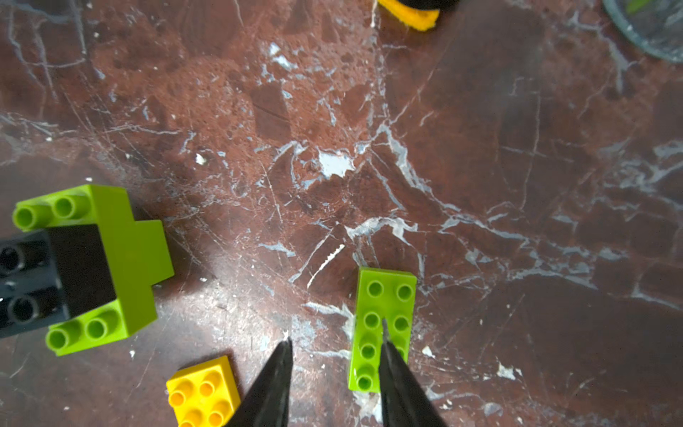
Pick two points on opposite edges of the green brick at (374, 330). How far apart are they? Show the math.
Physical size ≈ 3.2 cm
Edge pixels: (354, 328), (410, 334)
Size in pixels = √((410 − 354)² + (334 − 328)²) = 56 px
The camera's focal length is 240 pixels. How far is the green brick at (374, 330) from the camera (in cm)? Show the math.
Depth = focal length × physical size ÷ size in pixels = 240 × 3.2 ÷ 56 = 13.7 cm
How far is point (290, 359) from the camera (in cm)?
9.3
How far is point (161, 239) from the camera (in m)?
0.14
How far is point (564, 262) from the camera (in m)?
0.15
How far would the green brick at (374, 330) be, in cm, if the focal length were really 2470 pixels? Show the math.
Depth = focal length × physical size ÷ size in pixels = 2470 × 3.2 ÷ 56 = 141.1 cm
